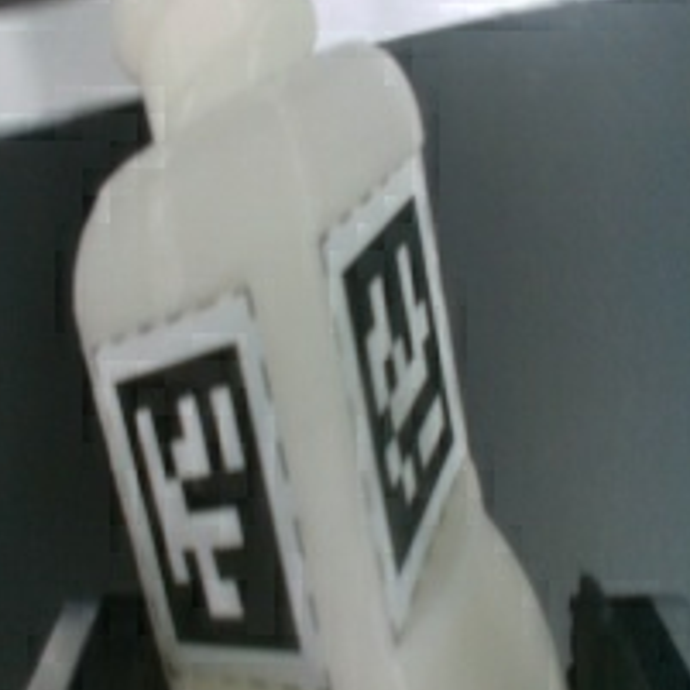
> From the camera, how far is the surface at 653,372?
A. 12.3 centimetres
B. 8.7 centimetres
A.
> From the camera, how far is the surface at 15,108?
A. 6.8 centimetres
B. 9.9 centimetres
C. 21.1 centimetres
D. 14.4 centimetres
B.
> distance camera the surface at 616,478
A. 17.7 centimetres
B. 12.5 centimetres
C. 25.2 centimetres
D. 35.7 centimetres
B.
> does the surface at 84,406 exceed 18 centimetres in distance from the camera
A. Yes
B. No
B.
